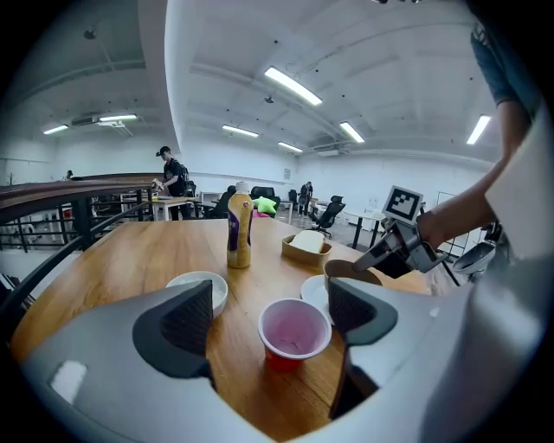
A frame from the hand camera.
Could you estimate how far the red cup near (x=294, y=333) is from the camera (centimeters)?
13
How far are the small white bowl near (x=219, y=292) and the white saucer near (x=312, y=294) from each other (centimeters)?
18
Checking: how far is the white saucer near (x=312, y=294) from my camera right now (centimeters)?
24
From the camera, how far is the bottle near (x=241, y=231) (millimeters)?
299
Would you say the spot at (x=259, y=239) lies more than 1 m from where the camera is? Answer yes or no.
no
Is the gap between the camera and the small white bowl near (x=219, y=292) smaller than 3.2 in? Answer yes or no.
no
